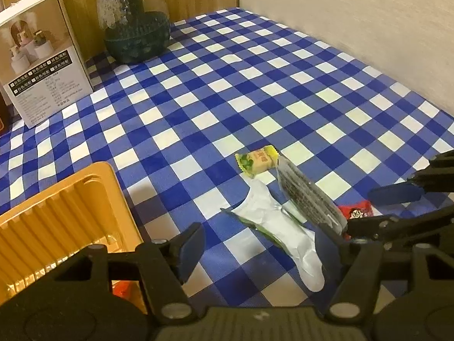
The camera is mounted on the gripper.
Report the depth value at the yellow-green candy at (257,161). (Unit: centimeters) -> Roughly 30 cm from the viewpoint.
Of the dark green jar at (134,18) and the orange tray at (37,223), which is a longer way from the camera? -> The dark green jar is further away.
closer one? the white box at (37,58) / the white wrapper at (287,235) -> The closer one is the white wrapper.
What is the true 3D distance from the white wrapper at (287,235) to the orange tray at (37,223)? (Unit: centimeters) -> They're about 23 cm apart.
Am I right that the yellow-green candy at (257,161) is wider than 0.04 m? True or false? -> false
